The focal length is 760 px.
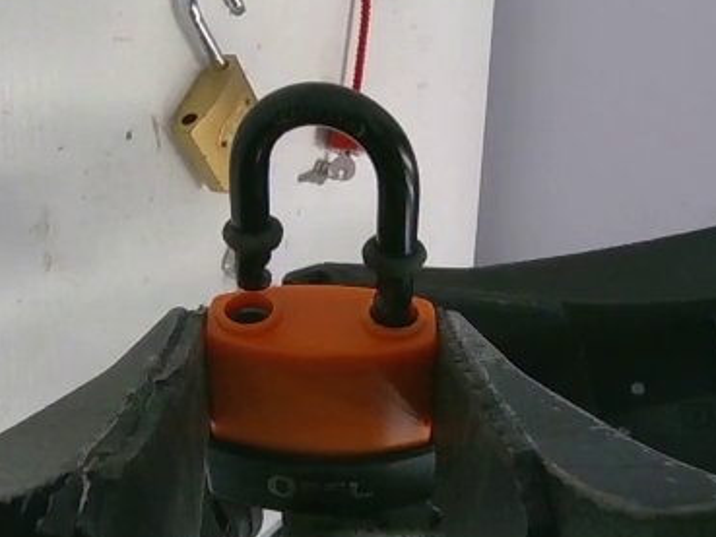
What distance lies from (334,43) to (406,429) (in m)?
0.338

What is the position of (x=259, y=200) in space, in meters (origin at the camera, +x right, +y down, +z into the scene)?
(-0.017, -0.011, 0.126)

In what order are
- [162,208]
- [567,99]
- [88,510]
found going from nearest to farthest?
[88,510] < [162,208] < [567,99]

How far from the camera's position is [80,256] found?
0.908 ft

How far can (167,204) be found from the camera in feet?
1.048

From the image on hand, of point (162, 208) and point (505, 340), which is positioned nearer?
point (505, 340)

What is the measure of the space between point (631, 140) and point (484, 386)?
67.7 cm

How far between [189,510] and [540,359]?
0.344 ft

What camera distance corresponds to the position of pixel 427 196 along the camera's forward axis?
24.17 inches

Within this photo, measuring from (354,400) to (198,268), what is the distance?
228 mm

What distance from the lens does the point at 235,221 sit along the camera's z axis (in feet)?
0.422

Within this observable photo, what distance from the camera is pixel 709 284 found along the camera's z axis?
19.1cm

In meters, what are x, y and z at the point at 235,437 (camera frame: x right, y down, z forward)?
(-0.022, 0.030, 0.135)

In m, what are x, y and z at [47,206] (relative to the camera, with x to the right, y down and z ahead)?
(-0.108, -0.022, 0.259)

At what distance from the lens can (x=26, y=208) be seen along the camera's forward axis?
9.87 inches

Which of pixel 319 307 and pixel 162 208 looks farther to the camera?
pixel 162 208

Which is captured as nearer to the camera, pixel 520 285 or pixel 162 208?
pixel 520 285

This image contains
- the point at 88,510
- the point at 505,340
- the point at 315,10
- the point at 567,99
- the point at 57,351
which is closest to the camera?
the point at 88,510

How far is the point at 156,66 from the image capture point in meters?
0.298

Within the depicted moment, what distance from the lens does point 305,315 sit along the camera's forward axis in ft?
0.448

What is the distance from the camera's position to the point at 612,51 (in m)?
0.712

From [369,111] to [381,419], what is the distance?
53 millimetres

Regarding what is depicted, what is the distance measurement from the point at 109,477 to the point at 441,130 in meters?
0.568
